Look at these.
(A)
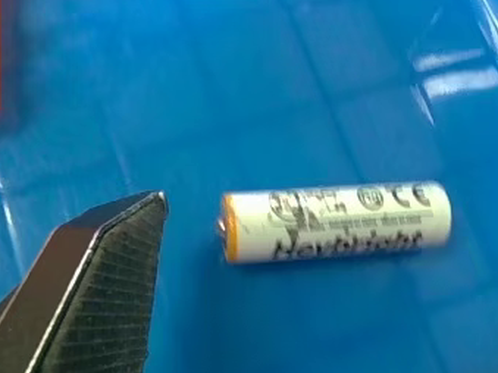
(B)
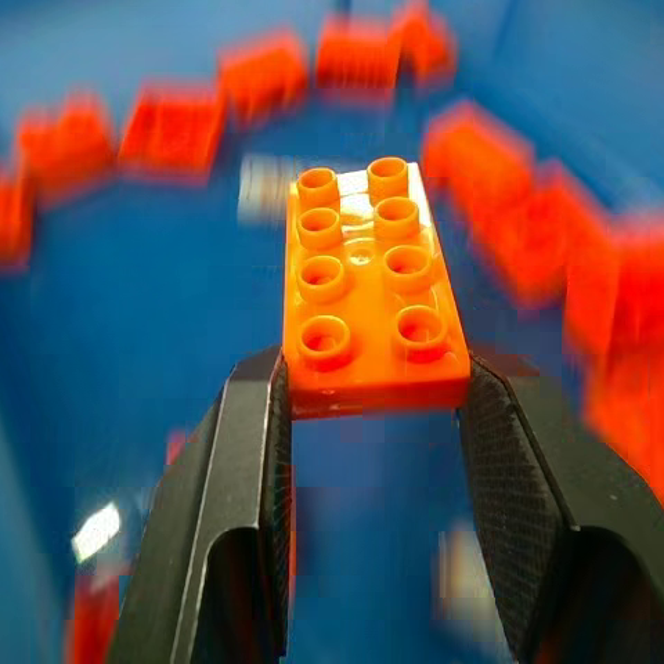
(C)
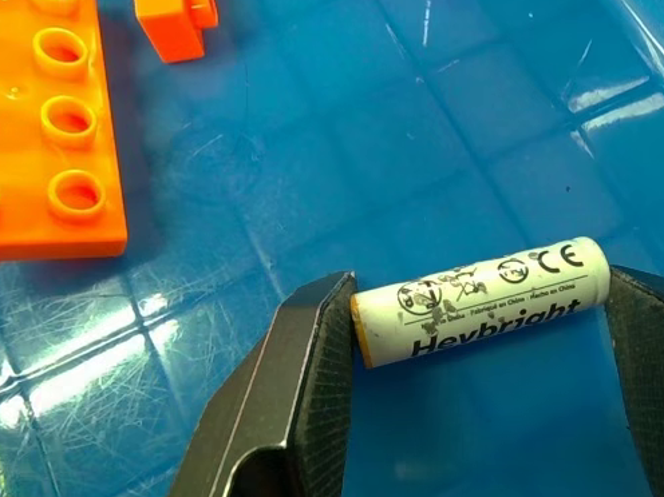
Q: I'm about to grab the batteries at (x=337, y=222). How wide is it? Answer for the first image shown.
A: 0.6 inches
